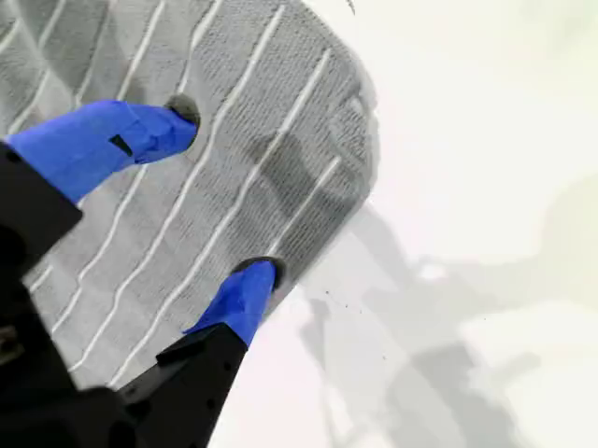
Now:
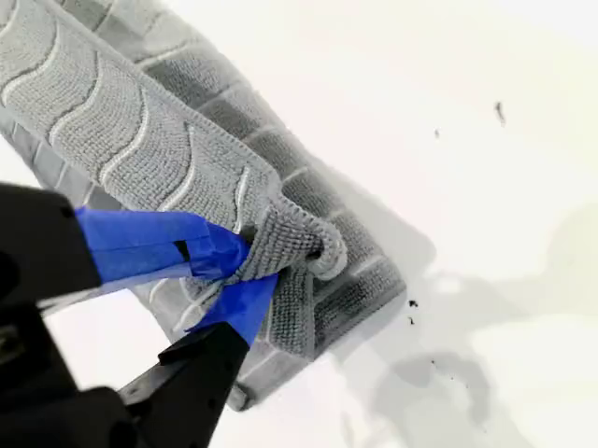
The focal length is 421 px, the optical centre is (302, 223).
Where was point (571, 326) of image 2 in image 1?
[476, 243]
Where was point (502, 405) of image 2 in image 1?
[425, 347]
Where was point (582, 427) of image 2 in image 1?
[511, 362]
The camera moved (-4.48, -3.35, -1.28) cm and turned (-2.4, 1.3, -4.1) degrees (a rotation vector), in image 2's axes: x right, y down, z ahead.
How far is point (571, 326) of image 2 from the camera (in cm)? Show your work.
In image 1: (476, 243)
Lens distortion: small
Without the rotation = (476, 243) rotated by (2.4, -1.3, 4.1) degrees = (463, 237)
Parallax in x = 463 - 571 = -108 px
Pixels from centre = 463 - 302 = 161 px
Depth = (focal length * move right - pixels from centre * move ahead) / parallax = (421 * (-4.48) - 161 * (-1.28)) / (-108) = (-1886.08 - (-206.08)) / (-108) = -1680 / (-108) = 15.6 cm
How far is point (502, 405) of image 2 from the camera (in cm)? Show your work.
In image 1: (425, 347)
Lens distortion: small
Without the rotation = (425, 347) rotated by (2.4, -1.3, 4.1) degrees = (405, 335)
Parallax in x = 405 - 502 = -97 px
Pixels from centre = 405 - 302 = 103 px
Depth = (focal length * move right - pixels from centre * move ahead) / parallax = (421 * (-4.48) - 103 * (-1.28)) / (-97) = (-1886.08 - (-131.84)) / (-97) = -1754.24 / (-97) = 18.1 cm
